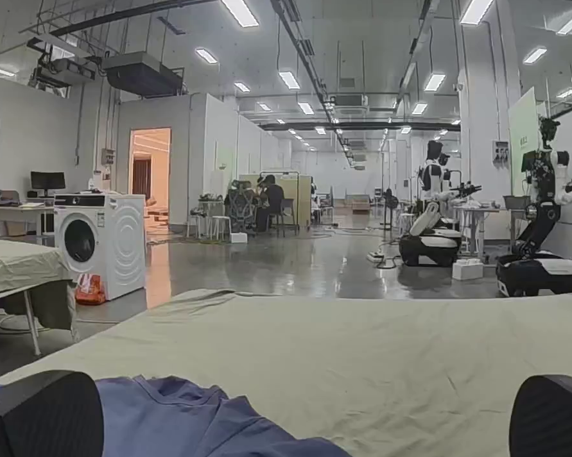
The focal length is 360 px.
Prompt: please estimate depth for pixel x=208, y=245
Response: 629 cm from the camera.

Prompt: Between pixel x=474, y=286 and pixel x=412, y=99, which is further from where the shot was taken?
Response: It's pixel x=412, y=99.

Prompt: What's the as-the-crow-flies distance from pixel x=282, y=182 to pixel x=421, y=33?
Response: Approximately 450 cm.

Prompt: Is pixel x=421, y=33 less than 300 cm from the camera?
Response: no

Prompt: Say the depth of pixel x=282, y=182.
Response: Roughly 821 cm from the viewpoint.

Prompt: How far back from the lens is pixel x=359, y=120?
Response: It's 864 cm away.

Prompt: What's the depth of pixel x=570, y=45 in this frame?
Response: Around 644 cm.

Prompt: What's the 3D distance pixel x=359, y=120 to pixel x=474, y=286?
Response: ~633 cm

